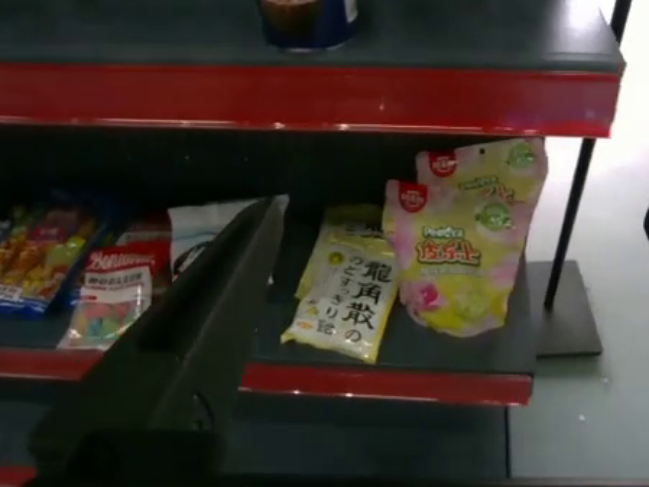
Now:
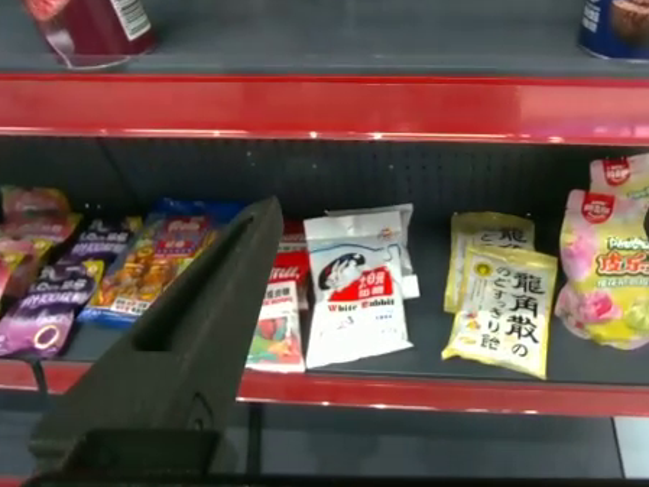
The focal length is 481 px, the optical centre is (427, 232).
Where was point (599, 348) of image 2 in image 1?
[435, 336]
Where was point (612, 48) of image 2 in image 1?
[277, 38]
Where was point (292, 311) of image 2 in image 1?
[142, 295]
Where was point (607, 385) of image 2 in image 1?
[433, 370]
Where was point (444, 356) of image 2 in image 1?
[282, 340]
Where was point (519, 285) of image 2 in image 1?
[368, 273]
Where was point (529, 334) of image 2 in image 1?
[366, 320]
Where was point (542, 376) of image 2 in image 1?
[372, 361]
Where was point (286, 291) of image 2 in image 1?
[139, 276]
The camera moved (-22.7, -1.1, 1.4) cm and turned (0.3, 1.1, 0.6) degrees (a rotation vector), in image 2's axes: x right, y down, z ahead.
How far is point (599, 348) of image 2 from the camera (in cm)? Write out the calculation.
Same point in image 1: (435, 336)
Lens distortion: small
Without the rotation = (435, 336) rotated by (-0.3, -1.1, -0.6) degrees = (427, 339)
Shift in x = 427 − 599 = -172 px
Pixels from centre = 427 − 427 = 0 px
Depth = (focal length × move right − pixels from centre × move ahead) / shift = (481 × (-22.7) − 0 × 1.4) / (-172) = (-10918.7 − 0) / (-172) = -10918.7 / (-172) = 63.5 cm
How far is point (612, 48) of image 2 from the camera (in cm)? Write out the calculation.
Same point in image 1: (277, 38)
Lens distortion: small
Without the rotation = (277, 38) rotated by (-0.3, -1.1, -0.6) degrees = (265, 41)
Shift in x = 265 − 612 = -347 px
Pixels from centre = 265 − 427 = -162 px
Depth = (focal length × move right − pixels from centre × move ahead) / shift = (481 × (-22.7) − (-162) × 1.4) / (-347) = (-10918.7 − (-226.8)) / (-347) = -10691.9 / (-347) = 30.8 cm
